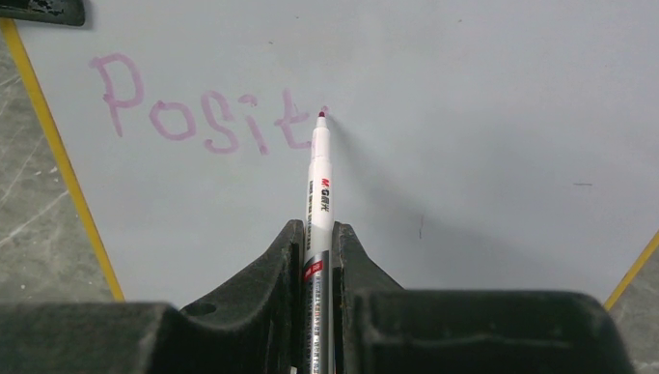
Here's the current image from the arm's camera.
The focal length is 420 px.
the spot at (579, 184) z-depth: 22.8 cm
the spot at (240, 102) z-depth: 19.3 cm
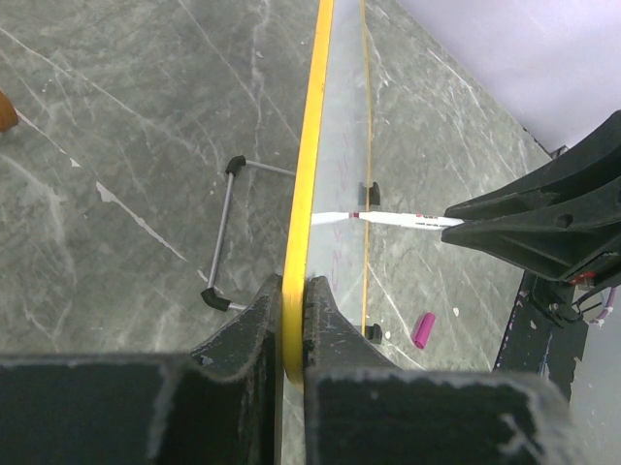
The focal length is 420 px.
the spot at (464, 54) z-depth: 76.5 cm
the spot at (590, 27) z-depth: 64.2 cm
